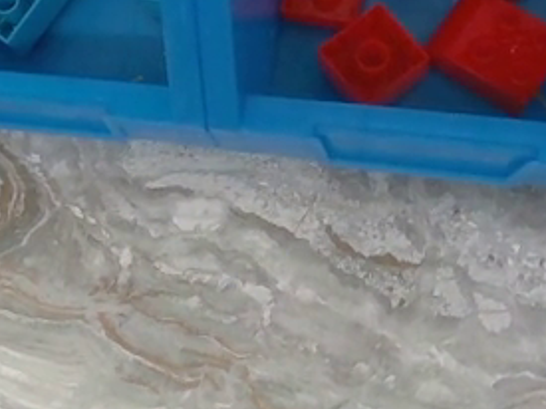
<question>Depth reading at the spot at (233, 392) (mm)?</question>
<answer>Roughly 320 mm</answer>
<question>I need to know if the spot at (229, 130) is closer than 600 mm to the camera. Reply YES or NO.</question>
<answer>YES</answer>
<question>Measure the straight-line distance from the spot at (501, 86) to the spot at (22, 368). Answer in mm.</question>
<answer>Roughly 231 mm</answer>
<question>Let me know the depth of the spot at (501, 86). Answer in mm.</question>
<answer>Roughly 315 mm</answer>
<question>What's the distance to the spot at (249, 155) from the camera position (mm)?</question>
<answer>Roughly 340 mm</answer>
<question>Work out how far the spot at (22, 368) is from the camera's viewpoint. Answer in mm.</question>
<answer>Roughly 331 mm</answer>
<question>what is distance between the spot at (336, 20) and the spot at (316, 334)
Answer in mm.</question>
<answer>Roughly 131 mm</answer>
